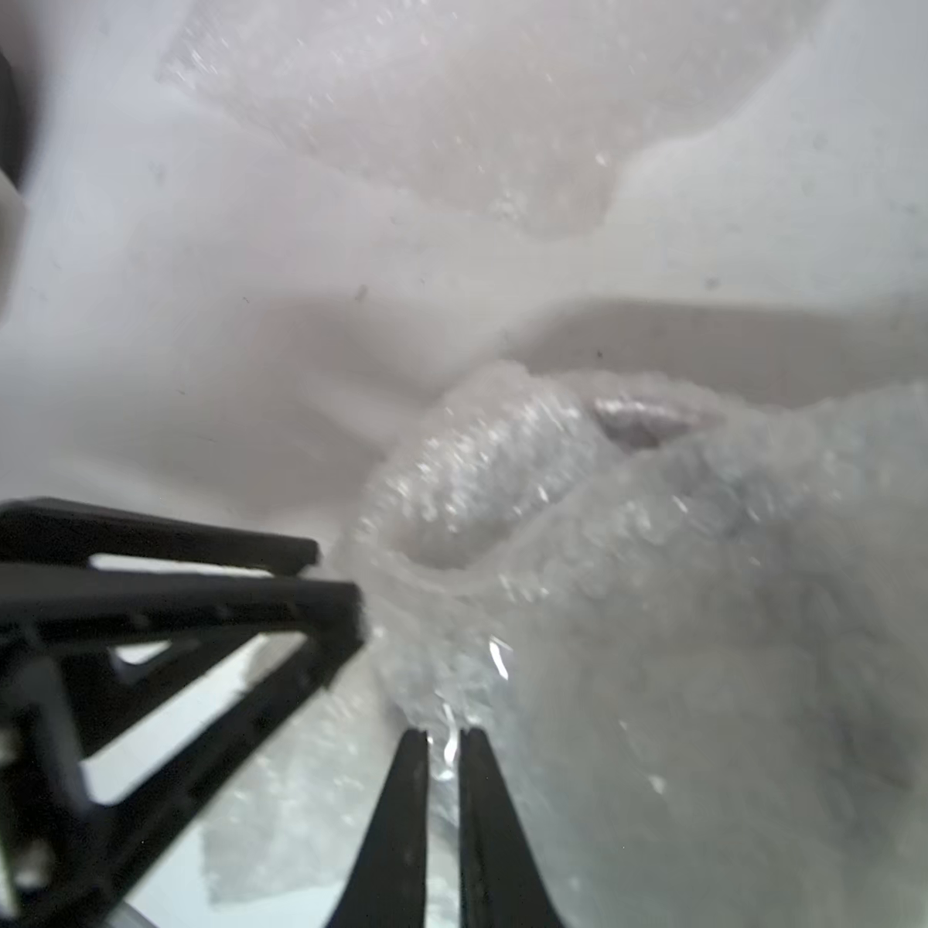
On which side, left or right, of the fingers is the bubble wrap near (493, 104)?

Right

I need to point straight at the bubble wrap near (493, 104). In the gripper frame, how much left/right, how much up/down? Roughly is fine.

1 in right and 4 in up

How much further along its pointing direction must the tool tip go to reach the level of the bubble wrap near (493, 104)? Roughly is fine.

Approximately 7 in

